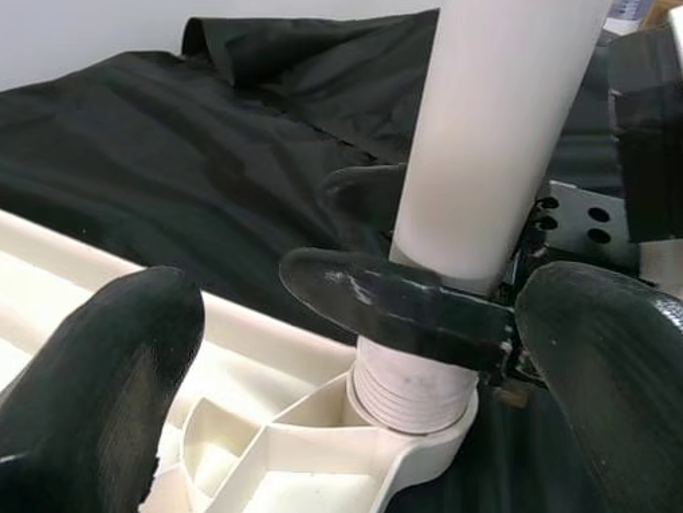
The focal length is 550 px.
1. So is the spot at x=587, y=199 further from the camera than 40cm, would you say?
no
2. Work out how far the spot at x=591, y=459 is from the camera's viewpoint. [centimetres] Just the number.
8.1
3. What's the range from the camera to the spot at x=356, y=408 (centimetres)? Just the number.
23.4
